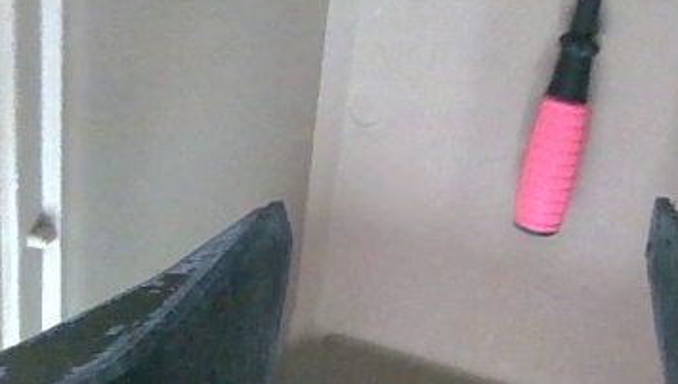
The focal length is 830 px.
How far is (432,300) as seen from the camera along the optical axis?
377 mm

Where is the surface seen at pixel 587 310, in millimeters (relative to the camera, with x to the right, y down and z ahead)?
(108, 52, 349)

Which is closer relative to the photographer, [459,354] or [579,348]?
[579,348]

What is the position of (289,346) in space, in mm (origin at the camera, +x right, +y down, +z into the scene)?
(-22, 75, 416)

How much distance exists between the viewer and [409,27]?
13.28 inches

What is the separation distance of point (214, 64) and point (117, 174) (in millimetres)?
51

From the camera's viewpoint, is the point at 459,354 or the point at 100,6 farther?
the point at 459,354

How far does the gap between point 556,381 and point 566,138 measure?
0.121 m

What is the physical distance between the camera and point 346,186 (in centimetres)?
37.3

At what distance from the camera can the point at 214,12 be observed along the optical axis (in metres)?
0.265

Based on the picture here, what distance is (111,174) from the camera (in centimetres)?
24.4

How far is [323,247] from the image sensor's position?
1.275 ft

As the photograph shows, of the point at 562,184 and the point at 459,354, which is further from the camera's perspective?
the point at 459,354

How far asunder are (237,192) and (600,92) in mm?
145

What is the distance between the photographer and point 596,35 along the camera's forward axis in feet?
1.007

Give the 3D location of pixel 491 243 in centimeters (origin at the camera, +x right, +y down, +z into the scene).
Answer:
(6.7, 2.2, 35.6)

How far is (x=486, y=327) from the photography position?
14.60 inches

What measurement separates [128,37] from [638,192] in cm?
20.4

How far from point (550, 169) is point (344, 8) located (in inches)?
4.32

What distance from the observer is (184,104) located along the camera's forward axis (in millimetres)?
266

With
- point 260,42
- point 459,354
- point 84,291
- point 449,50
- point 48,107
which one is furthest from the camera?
point 459,354

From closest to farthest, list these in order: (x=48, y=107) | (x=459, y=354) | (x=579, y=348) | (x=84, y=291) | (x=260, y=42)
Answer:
1. (x=48, y=107)
2. (x=84, y=291)
3. (x=260, y=42)
4. (x=579, y=348)
5. (x=459, y=354)

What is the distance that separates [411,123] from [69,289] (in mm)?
161
